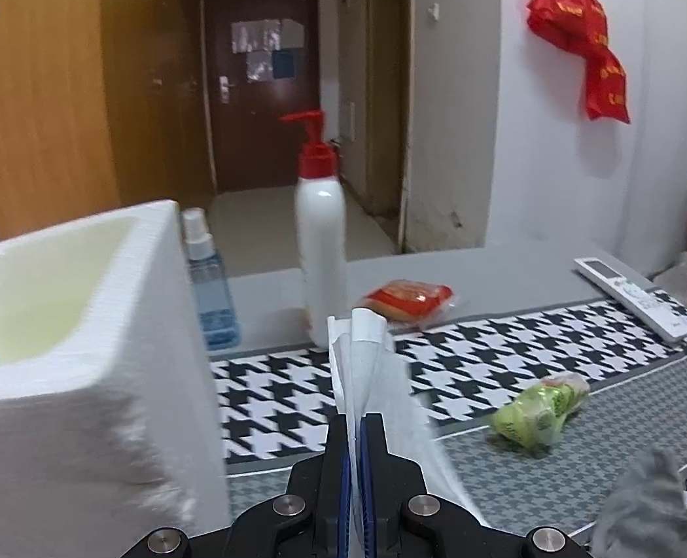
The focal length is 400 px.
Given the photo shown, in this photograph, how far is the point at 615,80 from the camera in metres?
1.101

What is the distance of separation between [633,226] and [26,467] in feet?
6.848

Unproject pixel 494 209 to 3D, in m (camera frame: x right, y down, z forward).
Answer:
(0.538, -0.260, 1.368)

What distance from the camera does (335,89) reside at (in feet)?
11.451

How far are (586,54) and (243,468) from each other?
1570 mm

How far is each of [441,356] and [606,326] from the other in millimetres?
204

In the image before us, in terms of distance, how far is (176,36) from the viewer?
80.72 inches

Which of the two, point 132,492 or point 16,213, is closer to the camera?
point 132,492

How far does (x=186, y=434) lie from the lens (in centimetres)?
15.4

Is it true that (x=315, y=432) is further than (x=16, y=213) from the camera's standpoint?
No

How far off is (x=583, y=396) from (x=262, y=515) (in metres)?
0.274

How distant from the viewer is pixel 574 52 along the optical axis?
1.097 m

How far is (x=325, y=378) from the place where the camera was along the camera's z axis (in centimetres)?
32.1

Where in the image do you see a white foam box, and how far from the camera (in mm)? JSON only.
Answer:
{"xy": [24, 389], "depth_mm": 79}

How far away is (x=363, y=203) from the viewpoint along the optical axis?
3.090 meters

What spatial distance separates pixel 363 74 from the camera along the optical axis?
8.622ft

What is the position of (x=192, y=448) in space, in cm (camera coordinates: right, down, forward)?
(-6.8, 7.4, 16.0)

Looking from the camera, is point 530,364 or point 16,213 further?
point 16,213

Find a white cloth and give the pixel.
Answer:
(384, 389)
